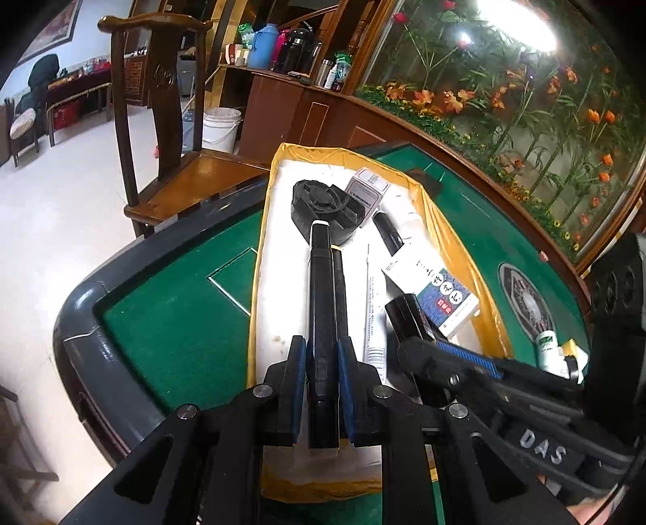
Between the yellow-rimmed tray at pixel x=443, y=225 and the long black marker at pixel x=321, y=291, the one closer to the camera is the long black marker.
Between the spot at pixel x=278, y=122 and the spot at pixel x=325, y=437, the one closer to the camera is the spot at pixel x=325, y=437.
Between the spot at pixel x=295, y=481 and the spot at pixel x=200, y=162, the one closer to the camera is the spot at pixel x=295, y=481.
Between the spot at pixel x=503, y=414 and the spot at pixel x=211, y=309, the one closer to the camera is the spot at pixel x=503, y=414.
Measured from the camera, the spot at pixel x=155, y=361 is 11.5 centimetres away.
